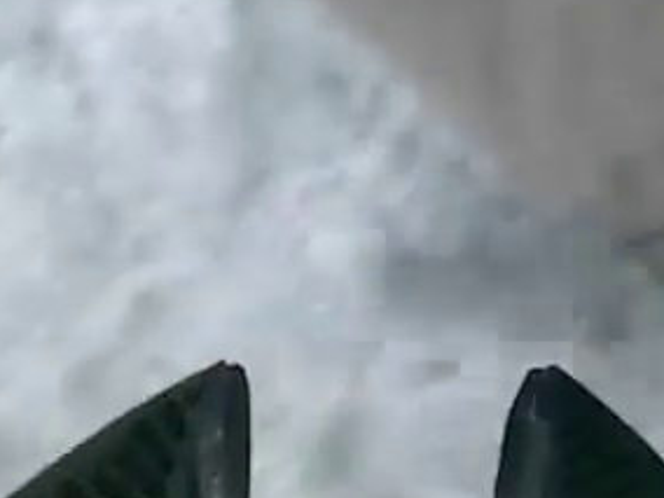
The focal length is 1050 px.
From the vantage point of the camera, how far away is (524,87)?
0.391 feet

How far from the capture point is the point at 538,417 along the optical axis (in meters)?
0.120

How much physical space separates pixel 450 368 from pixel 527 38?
0.048 meters

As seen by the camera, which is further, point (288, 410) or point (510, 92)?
point (288, 410)

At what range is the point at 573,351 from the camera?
138 millimetres

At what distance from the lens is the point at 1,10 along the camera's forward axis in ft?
0.409

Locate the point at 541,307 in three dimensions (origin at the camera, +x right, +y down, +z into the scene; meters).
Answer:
(0.027, 0.007, 0.135)

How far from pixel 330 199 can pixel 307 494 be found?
0.177 ft

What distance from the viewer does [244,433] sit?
0.426 ft

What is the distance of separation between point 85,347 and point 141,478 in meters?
0.048

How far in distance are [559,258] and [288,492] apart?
0.197 feet

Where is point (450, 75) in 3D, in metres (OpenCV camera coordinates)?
(0.013, -0.020, 0.120)

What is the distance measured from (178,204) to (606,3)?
5.8 cm

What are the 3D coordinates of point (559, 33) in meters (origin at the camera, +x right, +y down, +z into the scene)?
(0.025, -0.024, 0.115)

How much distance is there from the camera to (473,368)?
14.3 cm

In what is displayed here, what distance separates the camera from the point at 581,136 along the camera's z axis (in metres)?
0.121

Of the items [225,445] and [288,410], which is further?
[288,410]

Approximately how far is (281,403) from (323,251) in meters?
0.028

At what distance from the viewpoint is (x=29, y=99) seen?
0.131 meters

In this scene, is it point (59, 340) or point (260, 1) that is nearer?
point (260, 1)

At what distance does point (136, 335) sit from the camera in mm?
150
